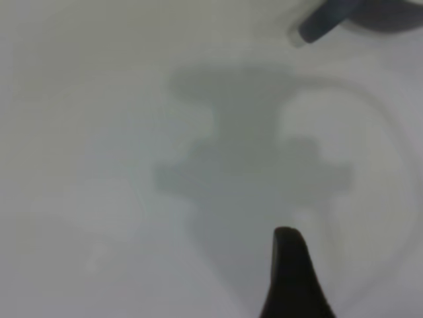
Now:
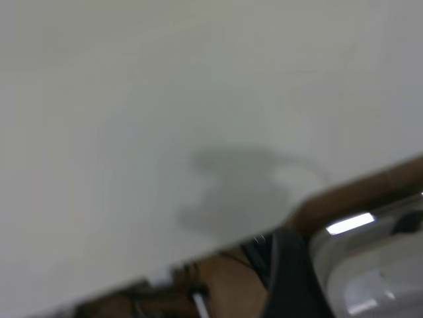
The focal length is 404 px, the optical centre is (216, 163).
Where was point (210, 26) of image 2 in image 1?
[330, 94]
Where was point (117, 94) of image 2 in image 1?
[200, 211]
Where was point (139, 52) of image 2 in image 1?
[223, 146]
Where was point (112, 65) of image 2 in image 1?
[185, 172]
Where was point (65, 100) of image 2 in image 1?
[125, 229]
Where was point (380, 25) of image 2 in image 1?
out of view
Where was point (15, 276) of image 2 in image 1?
out of view
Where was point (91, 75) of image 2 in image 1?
[157, 189]
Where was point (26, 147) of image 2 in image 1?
[81, 301]
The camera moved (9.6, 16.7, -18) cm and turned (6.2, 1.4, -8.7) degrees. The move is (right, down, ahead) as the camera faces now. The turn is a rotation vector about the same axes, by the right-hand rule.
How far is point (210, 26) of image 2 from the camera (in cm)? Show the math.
Same point in image 1: (330, 94)
Lens distortion: small
Corrected for the turn = (330, 94) rotated by (-6.2, -1.4, 8.7) degrees = (324, 155)
Disparity in y = 155 - 26 = 129 px
Pixels from centre = 155 - 163 = -8 px
Depth = (focal length * move down - pixels from centre * move ahead) / disparity = (404 * 16.7 - (-8) * (-18)) / 129 = (6746.8 - 144) / 129 = 6602.8 / 129 = 51.2 cm
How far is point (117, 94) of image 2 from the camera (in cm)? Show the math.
Same point in image 1: (200, 211)
Lens distortion: small
Corrected for the turn = (200, 211) rotated by (-6.2, -1.4, 8.7) degrees = (179, 252)
Disparity in y = 252 - 94 = 158 px
Pixels from centre = 252 - 163 = 89 px
Depth = (focal length * move down - pixels from centre * move ahead) / disparity = (404 * 16.7 - 89 * (-18)) / 158 = (6746.8 - (-1602)) / 158 = 8348.8 / 158 = 52.8 cm
